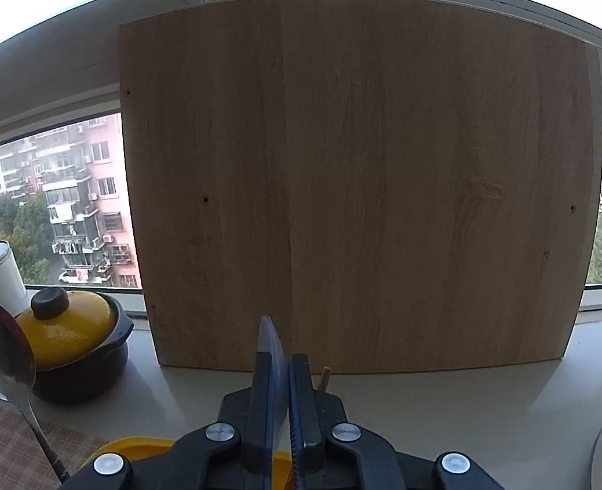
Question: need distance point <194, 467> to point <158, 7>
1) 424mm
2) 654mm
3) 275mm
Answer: 1

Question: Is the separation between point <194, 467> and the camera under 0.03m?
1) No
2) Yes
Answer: 1

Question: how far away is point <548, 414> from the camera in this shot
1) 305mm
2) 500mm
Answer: 1

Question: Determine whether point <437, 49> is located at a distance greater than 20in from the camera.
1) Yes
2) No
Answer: 2

